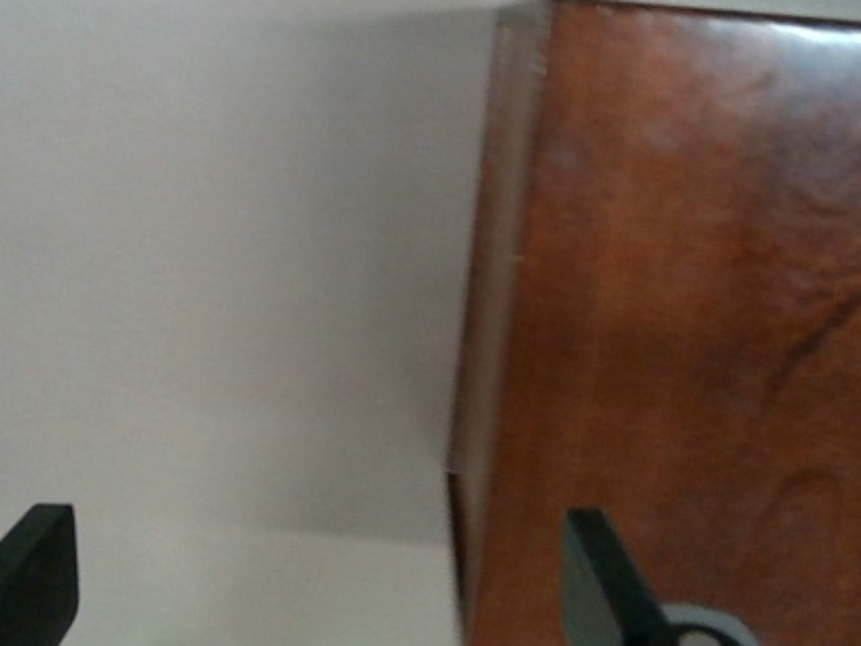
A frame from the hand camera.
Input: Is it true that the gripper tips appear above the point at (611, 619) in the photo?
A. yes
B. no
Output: A
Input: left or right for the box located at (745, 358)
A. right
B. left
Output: A
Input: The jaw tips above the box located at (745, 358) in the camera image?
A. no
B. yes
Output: A
